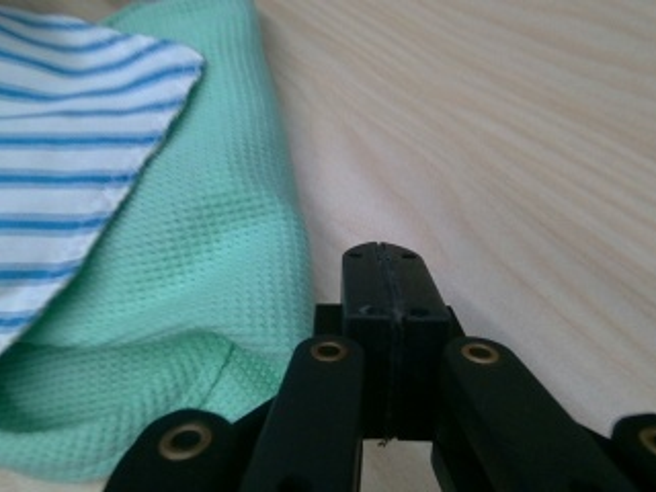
Distance, the spot at (523,275) to the cloth at (197,255)? I need it in meters.
Answer: 0.101 metres.
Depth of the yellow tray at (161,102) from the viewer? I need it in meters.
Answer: No yellow tray in view, so I can't say.
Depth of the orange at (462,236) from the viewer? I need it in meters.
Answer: I don't see any orange in this image.
Please give distance of the spot at (283,197) from the spot at (50,404). I need it in meters.
Answer: 0.079 metres.
